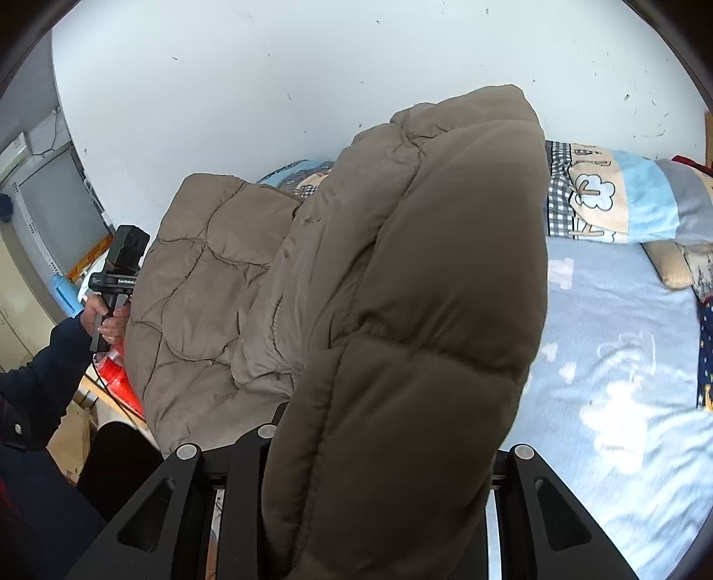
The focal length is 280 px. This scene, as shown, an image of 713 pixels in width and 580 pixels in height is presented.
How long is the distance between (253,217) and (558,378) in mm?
403

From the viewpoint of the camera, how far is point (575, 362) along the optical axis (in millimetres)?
274

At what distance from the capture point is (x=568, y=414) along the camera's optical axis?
23.0 centimetres

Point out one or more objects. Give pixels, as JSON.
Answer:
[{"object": "wall", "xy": [312, 67]}]

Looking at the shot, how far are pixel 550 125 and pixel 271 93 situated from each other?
1.289m

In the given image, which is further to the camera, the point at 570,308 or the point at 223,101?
the point at 223,101

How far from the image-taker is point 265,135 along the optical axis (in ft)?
3.696

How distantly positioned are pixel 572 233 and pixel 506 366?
60.7 cm

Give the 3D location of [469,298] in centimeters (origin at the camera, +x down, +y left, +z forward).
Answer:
(-0.2, -2.8, 6.0)

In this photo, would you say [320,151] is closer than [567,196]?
No

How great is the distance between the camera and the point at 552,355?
0.984 feet

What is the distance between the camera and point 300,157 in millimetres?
1345

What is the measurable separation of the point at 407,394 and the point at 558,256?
1.876 feet

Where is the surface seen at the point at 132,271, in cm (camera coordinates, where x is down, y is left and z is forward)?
(-6.7, 39.6, 37.7)

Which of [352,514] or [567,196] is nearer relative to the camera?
[352,514]

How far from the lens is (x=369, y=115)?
3.287ft

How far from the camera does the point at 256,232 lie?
0.237 metres

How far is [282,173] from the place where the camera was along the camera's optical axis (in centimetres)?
104.6
